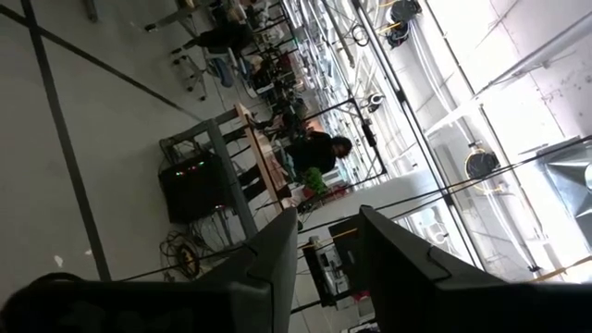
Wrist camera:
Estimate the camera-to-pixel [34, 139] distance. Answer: ~153 cm
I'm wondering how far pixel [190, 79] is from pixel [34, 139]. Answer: ~270 cm
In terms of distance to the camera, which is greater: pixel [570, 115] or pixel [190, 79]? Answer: pixel [190, 79]
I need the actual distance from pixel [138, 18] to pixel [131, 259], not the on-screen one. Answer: ~273 cm
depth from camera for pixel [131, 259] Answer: ~184 cm
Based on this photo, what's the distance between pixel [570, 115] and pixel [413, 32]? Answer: ~210 cm
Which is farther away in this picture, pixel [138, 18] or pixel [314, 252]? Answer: pixel [138, 18]
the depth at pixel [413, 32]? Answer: ~381 cm
